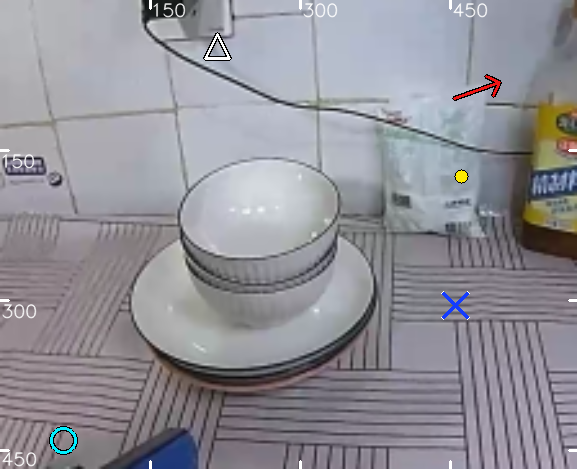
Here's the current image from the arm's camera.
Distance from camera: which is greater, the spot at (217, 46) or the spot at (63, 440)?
The spot at (217, 46).

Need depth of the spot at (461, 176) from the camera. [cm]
57.3 cm.

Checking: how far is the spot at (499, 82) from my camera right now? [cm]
56.8 cm.

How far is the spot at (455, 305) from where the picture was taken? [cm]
52.9 cm.

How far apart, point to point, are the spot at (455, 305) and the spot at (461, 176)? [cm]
12.7 cm.

